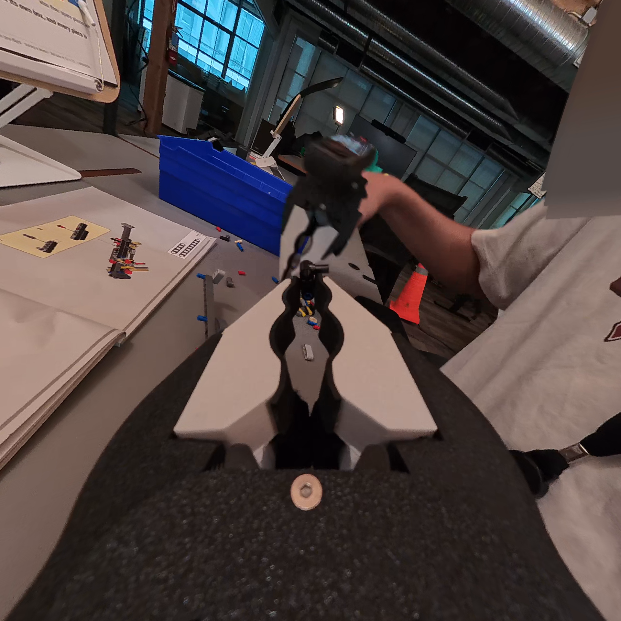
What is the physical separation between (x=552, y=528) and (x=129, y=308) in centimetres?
38.0

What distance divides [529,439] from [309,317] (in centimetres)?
27.5

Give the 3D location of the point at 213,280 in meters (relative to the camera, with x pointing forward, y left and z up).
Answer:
(0.298, 0.111, 0.034)

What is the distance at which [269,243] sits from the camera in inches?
20.09

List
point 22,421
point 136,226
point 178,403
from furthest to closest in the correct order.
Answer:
point 136,226 > point 22,421 > point 178,403

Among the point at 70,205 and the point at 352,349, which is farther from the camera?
the point at 70,205

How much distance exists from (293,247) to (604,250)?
0.325m

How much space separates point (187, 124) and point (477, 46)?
14.863 ft

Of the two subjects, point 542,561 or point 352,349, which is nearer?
point 542,561

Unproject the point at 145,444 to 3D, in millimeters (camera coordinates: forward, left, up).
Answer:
(61, 39, -31)

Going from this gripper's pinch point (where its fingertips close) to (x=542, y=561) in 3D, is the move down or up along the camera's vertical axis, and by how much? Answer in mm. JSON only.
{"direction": "down", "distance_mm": 57}

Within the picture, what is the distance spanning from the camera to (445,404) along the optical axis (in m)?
0.071

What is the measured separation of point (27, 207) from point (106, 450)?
0.391 metres

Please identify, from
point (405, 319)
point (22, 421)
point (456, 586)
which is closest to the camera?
point (456, 586)

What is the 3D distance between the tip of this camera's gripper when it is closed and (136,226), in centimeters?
34.5

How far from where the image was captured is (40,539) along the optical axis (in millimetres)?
125

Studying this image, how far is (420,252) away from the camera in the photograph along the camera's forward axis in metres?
0.426

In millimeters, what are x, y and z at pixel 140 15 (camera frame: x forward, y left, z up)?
(4199, 2739, 4757)

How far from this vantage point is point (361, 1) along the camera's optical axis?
3.805 m

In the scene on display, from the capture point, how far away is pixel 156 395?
0.239 feet

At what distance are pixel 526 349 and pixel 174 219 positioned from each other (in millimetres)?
528

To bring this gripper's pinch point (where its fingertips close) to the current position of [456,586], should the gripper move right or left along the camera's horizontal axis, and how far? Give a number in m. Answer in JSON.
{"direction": "right", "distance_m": 0.022}

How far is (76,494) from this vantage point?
0.142m

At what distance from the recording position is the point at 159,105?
11.369 ft

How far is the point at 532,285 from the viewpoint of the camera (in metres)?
0.324

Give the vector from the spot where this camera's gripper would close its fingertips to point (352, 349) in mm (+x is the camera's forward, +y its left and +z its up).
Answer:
(-63, -14, -28)
